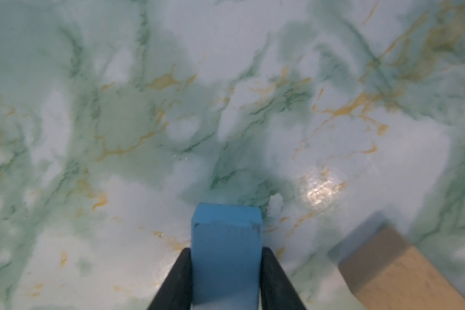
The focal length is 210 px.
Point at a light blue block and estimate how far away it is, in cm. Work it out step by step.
Location: (226, 247)
Endpoints: (192, 267), (260, 267)
Span in the image = 260 − 192 = 68 px
Actual span ≈ 2.5 cm
Depth = focal length × actual span / span in the image = 210 × 2.5 / 68 = 7.7 cm
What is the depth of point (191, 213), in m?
0.096
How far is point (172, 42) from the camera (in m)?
0.085
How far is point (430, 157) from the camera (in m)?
0.085
